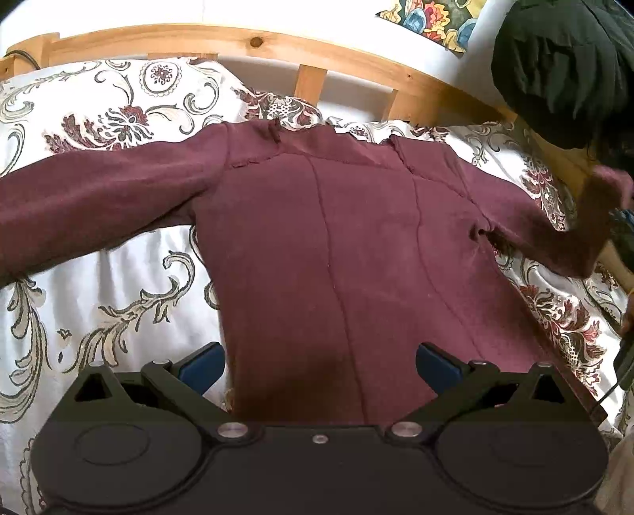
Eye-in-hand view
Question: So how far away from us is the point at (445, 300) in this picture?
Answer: 282 mm.

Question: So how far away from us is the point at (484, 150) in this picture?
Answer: 453 mm.

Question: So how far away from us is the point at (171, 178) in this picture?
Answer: 241 mm.

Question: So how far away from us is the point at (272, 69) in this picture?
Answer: 406 mm.

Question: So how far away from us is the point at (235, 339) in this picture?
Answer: 201 mm.

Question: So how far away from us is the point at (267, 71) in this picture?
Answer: 407 mm.

